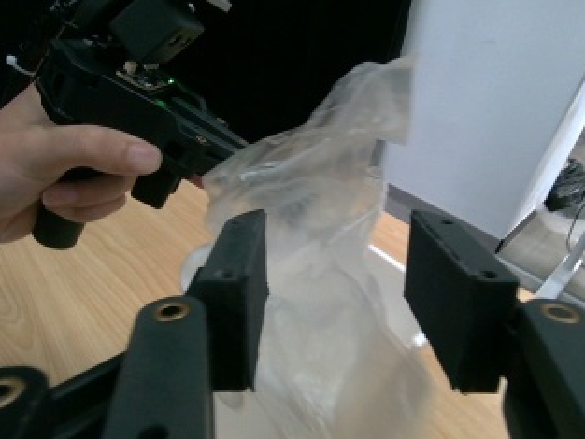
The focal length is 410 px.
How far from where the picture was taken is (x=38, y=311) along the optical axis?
379mm

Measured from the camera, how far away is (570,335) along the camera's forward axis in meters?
0.060

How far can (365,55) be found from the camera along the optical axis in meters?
1.625

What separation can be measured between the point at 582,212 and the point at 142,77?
2.452 metres

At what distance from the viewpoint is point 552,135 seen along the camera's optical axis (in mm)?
1559

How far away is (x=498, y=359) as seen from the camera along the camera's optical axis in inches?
2.90

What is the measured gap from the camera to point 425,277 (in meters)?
0.091

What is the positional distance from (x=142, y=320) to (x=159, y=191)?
0.154 meters

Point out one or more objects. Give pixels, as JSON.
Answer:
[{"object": "bag", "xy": [328, 212]}]

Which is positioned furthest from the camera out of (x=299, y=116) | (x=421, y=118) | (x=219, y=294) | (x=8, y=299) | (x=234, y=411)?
(x=421, y=118)

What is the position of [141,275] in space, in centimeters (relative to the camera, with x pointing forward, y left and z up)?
(43.9, 16.2, -6.0)

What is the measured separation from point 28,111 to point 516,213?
6.286ft

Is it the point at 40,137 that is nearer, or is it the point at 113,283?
the point at 40,137

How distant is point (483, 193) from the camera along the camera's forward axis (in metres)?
1.802

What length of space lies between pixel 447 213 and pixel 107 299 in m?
1.792

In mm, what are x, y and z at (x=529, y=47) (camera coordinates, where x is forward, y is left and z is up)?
(1489, -888, 643)

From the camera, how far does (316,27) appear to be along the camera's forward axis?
1.496 metres

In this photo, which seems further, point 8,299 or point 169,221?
point 169,221
